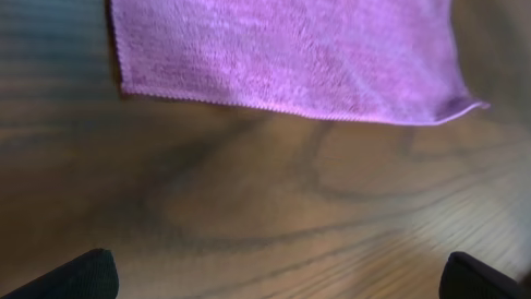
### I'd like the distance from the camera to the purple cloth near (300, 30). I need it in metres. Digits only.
0.210

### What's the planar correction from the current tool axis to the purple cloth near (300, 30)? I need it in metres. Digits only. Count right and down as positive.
0.016, -0.040

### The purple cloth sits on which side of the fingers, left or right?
right

